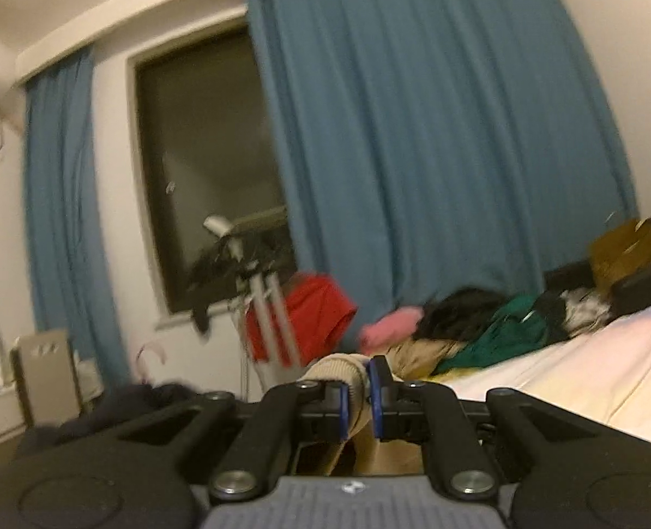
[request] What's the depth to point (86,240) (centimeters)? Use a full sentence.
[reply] Point (86,240) sits 181.7 cm from the camera.
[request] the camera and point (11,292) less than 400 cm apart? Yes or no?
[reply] Yes
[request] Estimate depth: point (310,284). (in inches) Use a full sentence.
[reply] Point (310,284) appears at a camera distance of 52.5 in.
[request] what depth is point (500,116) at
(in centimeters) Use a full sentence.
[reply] Point (500,116) has a depth from the camera of 159.9 cm.
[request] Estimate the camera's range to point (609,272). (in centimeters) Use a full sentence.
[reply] In this image, the depth of point (609,272) is roughly 128.0 cm.
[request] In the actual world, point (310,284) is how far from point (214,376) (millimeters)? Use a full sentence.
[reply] The actual distance between point (310,284) and point (214,376) is close to 785 mm.
